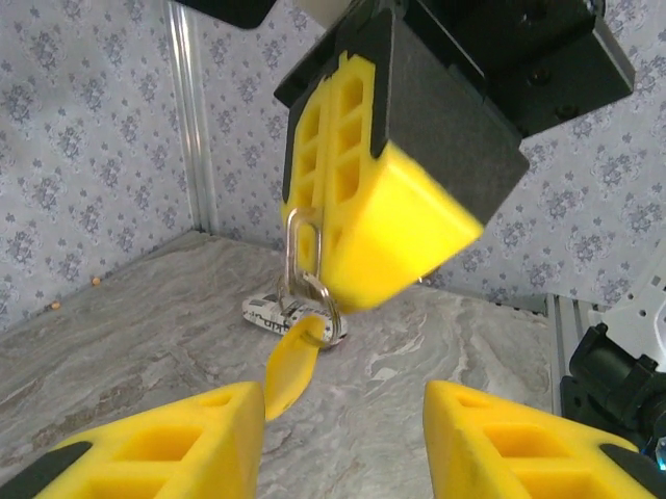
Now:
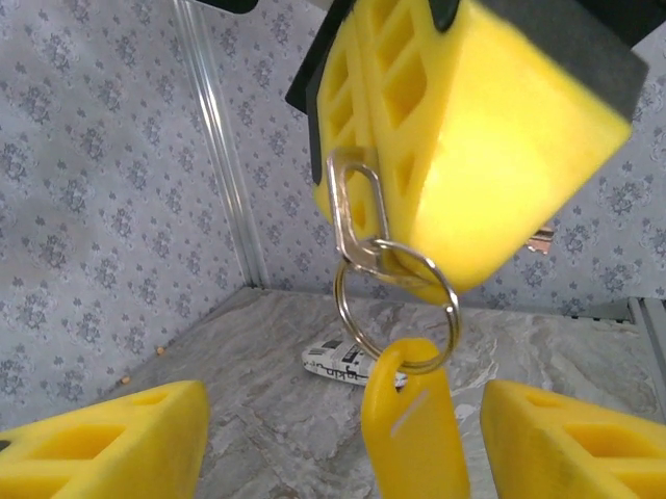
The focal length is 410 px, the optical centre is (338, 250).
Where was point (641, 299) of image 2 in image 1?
[557, 297]
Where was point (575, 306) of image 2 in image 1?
[501, 294]
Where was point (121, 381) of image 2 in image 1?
[50, 306]
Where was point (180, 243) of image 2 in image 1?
[130, 175]
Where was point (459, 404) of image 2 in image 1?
[382, 368]
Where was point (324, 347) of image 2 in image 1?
[265, 299]
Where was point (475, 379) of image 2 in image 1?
[401, 347]
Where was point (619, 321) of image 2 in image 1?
[535, 313]
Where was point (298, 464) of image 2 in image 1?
hidden
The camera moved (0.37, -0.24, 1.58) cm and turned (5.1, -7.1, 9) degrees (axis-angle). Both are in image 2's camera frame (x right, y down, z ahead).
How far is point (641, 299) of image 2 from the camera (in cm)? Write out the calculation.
Match in image 1: (557, 297)
Lens distortion: small
Corrected for the turn = (557, 297) rotated by (-5.1, 7.1, -9) degrees = (638, 297)
Parallax in x = 638 - 641 = -3 px, too small to triangulate
Depth by eye ≈ 62.9 cm
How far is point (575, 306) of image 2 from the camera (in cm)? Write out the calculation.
Match in image 1: (501, 294)
Lens distortion: small
Corrected for the turn = (501, 294) rotated by (-5.1, 7.1, -9) degrees = (574, 303)
Parallax in y = 303 - 306 = -3 px, too small to triangulate
Depth by eye ≈ 68.3 cm
